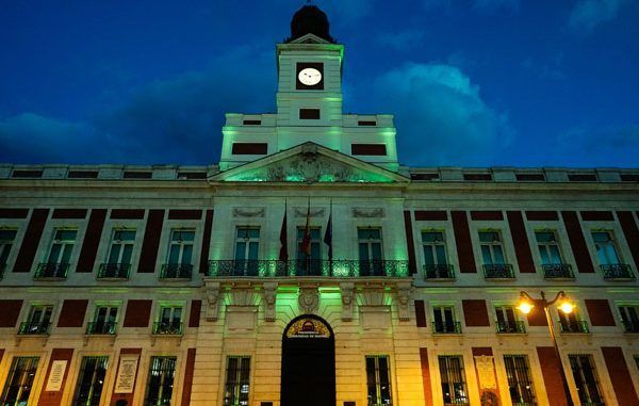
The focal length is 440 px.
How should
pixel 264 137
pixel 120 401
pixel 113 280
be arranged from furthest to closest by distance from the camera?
pixel 264 137 → pixel 113 280 → pixel 120 401

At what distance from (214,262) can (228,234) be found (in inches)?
59.5

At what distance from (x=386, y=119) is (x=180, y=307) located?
1390 centimetres

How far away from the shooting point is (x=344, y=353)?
18.0 meters

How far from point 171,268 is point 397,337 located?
10421mm

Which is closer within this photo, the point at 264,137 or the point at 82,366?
the point at 82,366

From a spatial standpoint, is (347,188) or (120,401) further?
(347,188)

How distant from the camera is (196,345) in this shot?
18.1 m

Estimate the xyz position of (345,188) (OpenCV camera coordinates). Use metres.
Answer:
(1.27, -0.72, 21.16)

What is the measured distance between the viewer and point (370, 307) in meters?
18.8

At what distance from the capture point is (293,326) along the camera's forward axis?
731 inches

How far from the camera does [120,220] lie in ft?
68.4

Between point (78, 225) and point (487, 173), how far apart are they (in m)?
20.3

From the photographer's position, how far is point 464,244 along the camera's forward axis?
2061 centimetres

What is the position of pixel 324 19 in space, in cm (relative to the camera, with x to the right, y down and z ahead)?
(30, -1165, 2770)

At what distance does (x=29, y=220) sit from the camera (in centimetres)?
2072

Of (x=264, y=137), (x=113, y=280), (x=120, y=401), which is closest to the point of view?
(x=120, y=401)

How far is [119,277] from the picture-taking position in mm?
19391

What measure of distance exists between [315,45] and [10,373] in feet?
71.7

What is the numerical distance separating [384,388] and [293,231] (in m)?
7.78

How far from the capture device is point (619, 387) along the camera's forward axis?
17.8 m

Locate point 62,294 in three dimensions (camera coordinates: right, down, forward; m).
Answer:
(-11.22, 4.00, 19.02)
